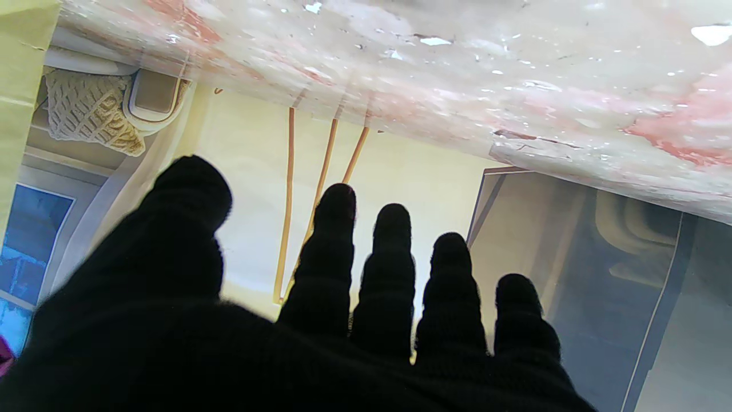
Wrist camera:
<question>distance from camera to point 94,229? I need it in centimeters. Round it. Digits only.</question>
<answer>60</answer>
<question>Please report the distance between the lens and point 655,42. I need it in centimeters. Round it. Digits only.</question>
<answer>12</answer>
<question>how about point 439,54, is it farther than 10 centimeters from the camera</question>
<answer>Yes</answer>
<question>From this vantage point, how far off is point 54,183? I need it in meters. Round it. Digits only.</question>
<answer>0.60</answer>
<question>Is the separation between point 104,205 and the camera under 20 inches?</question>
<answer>No</answer>
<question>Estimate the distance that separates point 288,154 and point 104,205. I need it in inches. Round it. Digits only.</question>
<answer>15</answer>
